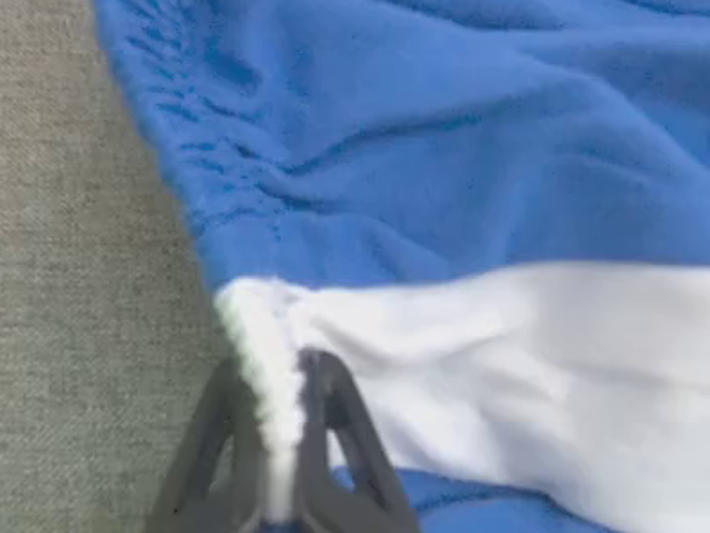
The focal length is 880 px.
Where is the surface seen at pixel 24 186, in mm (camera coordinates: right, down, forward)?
(-56, -14, 142)

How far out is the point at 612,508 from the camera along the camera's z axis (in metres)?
0.124

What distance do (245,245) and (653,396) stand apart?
59 mm

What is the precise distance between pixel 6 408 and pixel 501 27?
9.7cm

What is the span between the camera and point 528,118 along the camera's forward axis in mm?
124

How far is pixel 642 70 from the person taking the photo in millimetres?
145

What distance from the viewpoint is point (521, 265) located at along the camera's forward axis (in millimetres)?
122

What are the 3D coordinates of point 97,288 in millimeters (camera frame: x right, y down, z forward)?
(-42, 3, 139)

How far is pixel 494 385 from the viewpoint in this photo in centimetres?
12.0

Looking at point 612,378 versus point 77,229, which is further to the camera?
point 77,229

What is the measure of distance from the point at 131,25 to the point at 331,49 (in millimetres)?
29

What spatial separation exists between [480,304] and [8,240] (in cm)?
7.6

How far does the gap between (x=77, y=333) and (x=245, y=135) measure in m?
0.044

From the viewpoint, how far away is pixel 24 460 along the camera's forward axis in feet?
0.410

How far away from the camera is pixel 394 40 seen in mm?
125

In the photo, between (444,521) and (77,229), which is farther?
(77,229)

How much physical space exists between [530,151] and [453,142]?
1.0 cm

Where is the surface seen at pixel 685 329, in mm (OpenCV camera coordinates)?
(43, 8, 120)

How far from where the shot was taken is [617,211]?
0.121m

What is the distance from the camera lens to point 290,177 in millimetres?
121
